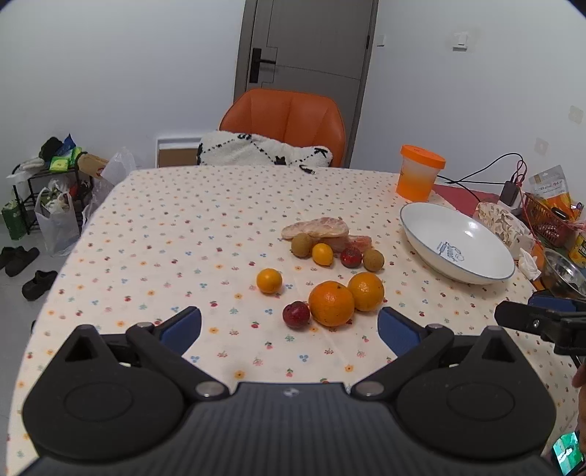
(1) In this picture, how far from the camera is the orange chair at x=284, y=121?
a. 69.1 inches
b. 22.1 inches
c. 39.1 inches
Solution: c
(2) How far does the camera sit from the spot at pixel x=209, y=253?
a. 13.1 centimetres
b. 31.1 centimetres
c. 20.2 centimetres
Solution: b
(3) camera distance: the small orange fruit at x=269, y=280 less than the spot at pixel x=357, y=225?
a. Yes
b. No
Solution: a
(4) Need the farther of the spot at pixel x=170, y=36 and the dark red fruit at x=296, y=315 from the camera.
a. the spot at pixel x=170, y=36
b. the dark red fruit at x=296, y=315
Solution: a
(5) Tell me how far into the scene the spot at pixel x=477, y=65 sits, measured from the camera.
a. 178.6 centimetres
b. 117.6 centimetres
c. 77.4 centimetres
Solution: c
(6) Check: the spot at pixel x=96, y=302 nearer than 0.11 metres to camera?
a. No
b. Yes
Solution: a
